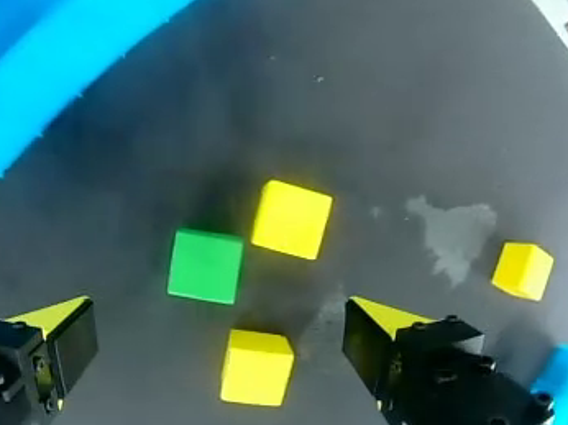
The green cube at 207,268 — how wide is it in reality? 3.1cm.
